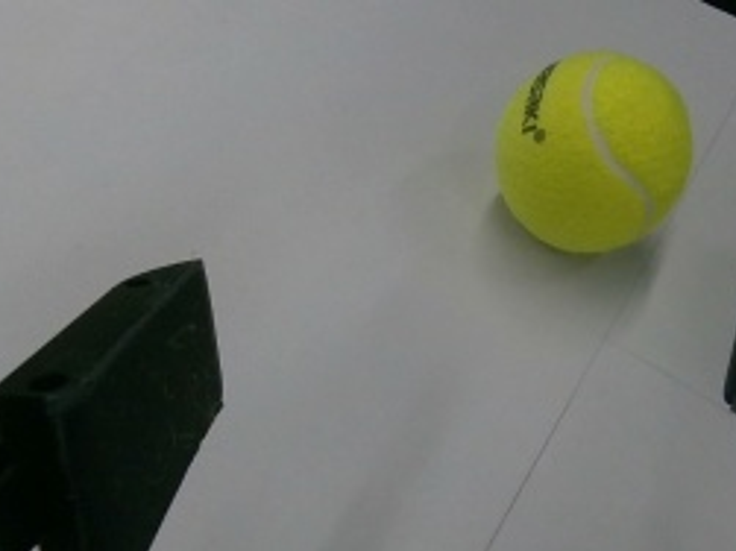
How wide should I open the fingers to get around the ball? Approximately 6.1 cm.
